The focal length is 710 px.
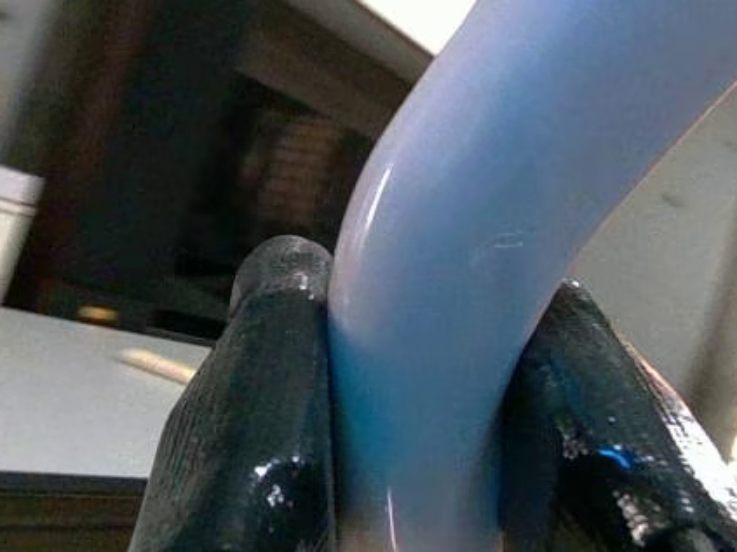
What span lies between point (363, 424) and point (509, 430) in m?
0.01

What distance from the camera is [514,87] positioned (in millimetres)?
62

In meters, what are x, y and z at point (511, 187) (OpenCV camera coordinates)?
(0.013, -0.008, 0.064)

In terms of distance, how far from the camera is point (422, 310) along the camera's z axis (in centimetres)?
6.9

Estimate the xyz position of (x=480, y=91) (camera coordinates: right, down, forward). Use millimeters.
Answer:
(10, -17, 63)

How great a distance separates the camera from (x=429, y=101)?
0.220ft

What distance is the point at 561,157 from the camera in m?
0.06

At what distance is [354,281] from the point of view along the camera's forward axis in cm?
7.1

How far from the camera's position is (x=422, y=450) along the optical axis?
2.93 inches

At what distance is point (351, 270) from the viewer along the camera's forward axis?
7.2cm

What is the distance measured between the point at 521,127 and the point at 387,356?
0.03 metres

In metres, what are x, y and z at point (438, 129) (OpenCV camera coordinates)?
(0.006, -0.014, 0.065)

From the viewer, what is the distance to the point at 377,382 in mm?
72

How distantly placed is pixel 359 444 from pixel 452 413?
1.0 centimetres

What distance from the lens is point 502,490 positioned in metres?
0.07

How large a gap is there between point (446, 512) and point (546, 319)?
23 millimetres

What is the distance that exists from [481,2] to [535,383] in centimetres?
3.7
